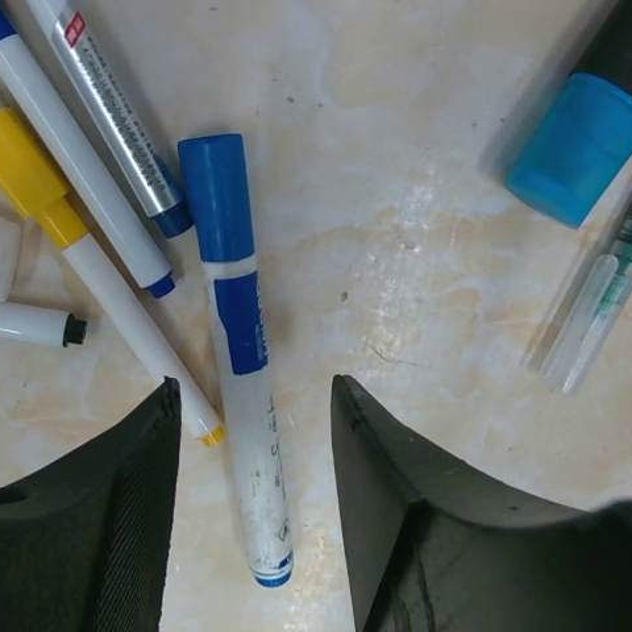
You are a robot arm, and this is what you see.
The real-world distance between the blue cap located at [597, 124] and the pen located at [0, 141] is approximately 14.7 centimeters.
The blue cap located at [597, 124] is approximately 2.4 centimeters in width.
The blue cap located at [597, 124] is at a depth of 14.3 centimeters.
